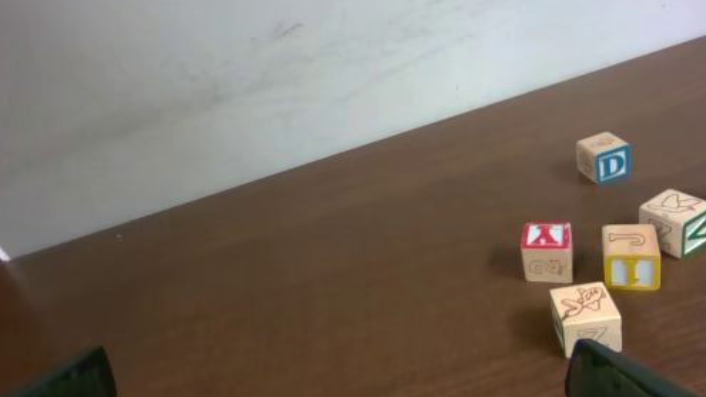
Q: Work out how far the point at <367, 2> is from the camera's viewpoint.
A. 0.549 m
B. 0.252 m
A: A
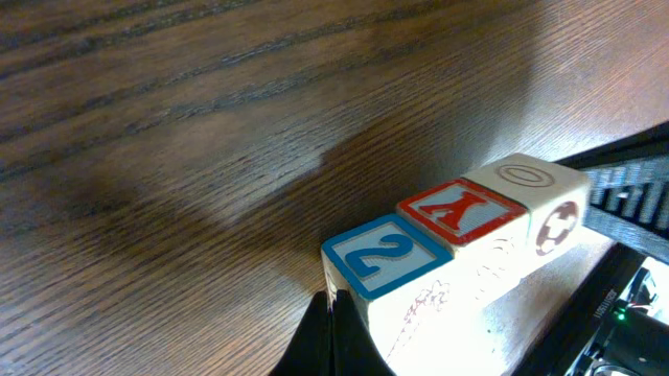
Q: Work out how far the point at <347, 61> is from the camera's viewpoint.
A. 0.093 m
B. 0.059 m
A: A
